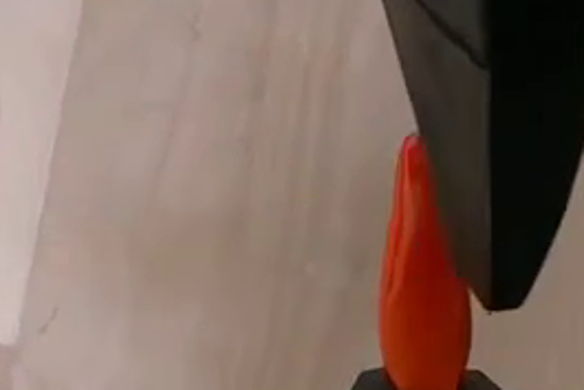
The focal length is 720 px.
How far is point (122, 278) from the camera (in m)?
0.166
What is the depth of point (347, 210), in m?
0.179
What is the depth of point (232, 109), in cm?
17.7
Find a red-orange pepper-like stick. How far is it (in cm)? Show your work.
Pixel: (426, 316)
Endpoints: (380, 338), (470, 338)
Span in the image = 470 - 380 = 90 px
True span ≈ 1.2 cm
Depth = focal length × true span / span in the image = 720 × 1.2 / 90 = 9.6 cm
